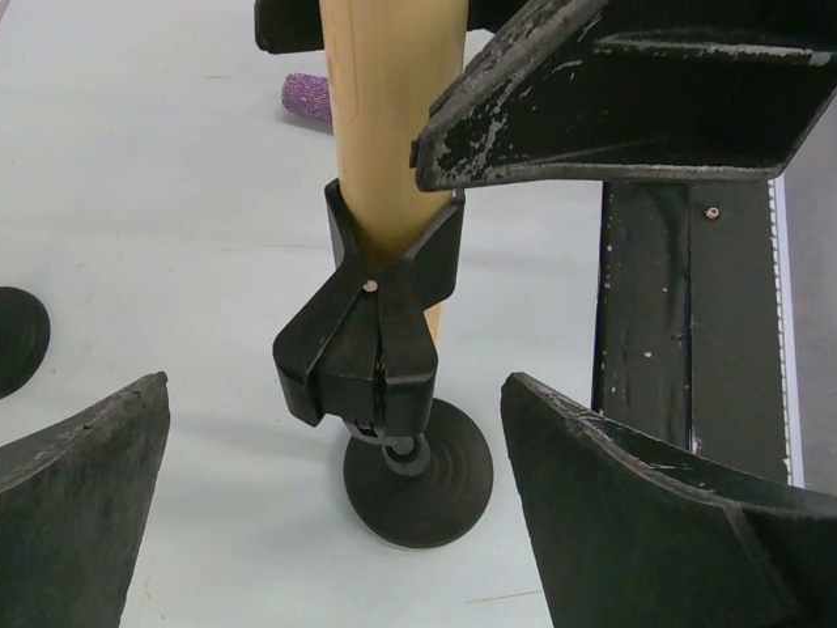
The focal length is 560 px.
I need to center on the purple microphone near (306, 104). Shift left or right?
left
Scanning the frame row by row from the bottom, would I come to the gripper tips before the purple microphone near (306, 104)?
yes
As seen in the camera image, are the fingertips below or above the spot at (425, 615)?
above
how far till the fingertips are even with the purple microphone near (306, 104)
around 16.2in
